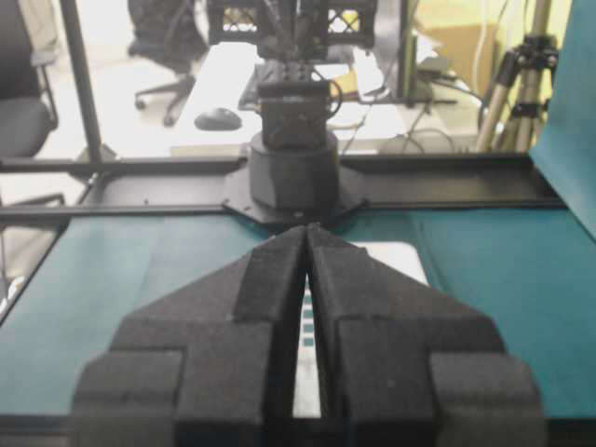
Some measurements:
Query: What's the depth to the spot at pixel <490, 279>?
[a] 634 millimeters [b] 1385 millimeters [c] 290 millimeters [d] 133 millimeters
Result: a
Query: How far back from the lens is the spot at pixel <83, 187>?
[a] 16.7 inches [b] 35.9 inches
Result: b
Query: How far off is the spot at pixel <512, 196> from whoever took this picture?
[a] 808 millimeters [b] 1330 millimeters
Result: a
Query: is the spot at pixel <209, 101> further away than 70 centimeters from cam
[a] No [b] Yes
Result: b
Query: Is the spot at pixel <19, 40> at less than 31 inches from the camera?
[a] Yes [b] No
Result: b
